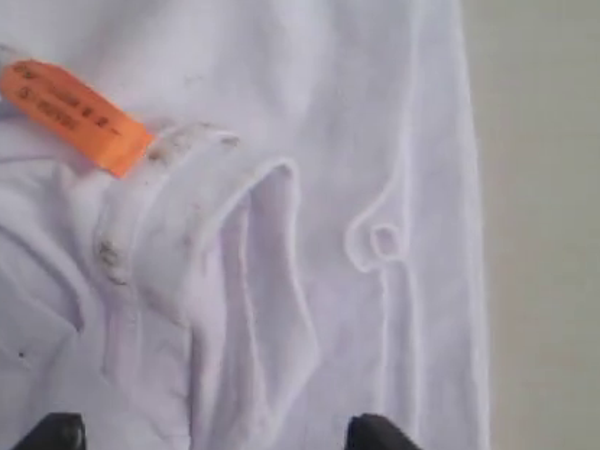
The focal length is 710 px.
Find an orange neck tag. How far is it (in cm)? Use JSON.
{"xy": [49, 94], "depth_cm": 19.4}
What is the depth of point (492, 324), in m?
0.181
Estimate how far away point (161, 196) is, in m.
0.189
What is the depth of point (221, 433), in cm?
19.6
